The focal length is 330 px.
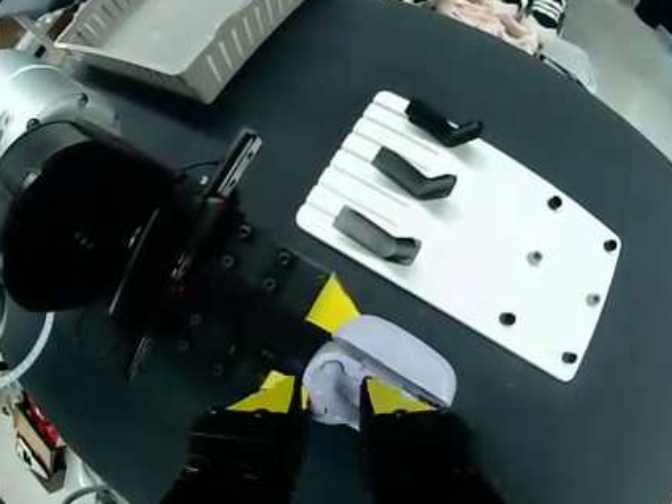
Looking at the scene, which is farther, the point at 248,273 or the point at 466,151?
the point at 466,151

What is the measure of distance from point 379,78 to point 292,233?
187mm

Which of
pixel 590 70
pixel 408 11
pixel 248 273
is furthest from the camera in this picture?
pixel 590 70

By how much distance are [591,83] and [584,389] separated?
5.114 feet

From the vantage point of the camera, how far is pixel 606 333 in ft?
0.819

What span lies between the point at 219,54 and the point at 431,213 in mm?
262

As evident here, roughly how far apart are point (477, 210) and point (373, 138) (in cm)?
11.4

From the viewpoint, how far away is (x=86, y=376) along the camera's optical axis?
0.282m

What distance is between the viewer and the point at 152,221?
13.0 centimetres

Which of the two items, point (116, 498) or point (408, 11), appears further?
point (116, 498)

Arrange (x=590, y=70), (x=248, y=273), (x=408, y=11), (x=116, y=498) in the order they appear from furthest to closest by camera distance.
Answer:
1. (x=590, y=70)
2. (x=116, y=498)
3. (x=408, y=11)
4. (x=248, y=273)

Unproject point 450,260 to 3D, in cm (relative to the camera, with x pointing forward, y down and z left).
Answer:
(26.9, 0.7, -9.6)

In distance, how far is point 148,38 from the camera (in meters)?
0.365

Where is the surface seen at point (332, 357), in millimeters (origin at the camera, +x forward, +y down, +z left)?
(115, 37, 1)

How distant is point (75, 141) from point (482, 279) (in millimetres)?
284

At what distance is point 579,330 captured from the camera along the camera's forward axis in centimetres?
24.6

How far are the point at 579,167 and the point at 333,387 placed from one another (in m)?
0.340

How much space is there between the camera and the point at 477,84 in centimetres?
30.6

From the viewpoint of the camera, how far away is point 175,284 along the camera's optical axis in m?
0.136

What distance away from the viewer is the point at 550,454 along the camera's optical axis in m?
0.234

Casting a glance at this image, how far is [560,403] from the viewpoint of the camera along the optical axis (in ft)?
0.799

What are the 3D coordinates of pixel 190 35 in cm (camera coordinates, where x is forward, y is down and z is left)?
(35.4, -29.5, 19.6)

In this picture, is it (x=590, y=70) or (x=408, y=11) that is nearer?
(x=408, y=11)
